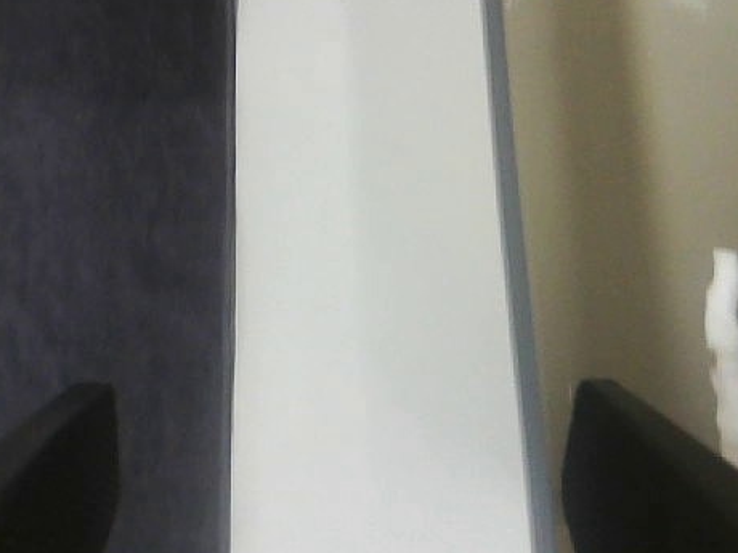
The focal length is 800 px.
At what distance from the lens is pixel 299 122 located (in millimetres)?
433

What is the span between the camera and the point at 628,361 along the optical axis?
39.9cm

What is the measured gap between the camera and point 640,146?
0.406 m

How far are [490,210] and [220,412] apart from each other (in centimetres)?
17.6

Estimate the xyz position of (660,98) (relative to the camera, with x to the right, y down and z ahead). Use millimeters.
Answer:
(146, -90, 407)

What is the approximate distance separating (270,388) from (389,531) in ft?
0.305

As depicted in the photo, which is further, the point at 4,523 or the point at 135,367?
the point at 135,367

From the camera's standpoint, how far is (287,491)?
1.373 feet

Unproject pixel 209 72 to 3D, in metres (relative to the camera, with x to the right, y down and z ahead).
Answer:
(-0.089, -0.113, 0.439)

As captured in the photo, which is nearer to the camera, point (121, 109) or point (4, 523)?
point (4, 523)

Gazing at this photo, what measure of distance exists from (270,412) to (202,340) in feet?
0.172

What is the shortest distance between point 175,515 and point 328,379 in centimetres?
10.6

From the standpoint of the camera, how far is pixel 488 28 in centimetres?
42.2

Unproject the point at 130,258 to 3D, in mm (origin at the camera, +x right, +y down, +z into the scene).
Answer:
(-130, -10, 436)

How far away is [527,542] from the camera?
405 millimetres

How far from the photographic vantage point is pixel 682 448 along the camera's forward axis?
0.100 meters

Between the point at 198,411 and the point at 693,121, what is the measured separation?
29.3 centimetres

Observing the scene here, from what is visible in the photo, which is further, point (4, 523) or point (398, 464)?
point (398, 464)

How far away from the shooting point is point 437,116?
0.424 meters

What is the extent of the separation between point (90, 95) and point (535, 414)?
11.68 inches

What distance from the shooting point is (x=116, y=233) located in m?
0.438
